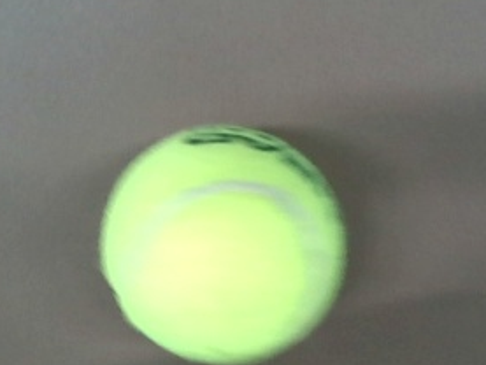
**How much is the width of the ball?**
66mm or so.

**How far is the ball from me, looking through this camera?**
Maybe 173mm.

